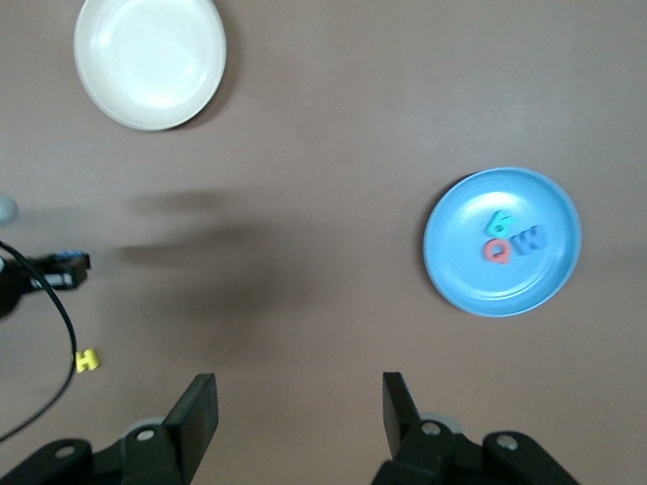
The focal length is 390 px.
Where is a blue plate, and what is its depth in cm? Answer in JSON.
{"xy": [501, 241], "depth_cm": 52.0}
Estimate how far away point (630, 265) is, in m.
0.522
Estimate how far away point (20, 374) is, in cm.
62.3
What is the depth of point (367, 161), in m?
0.527
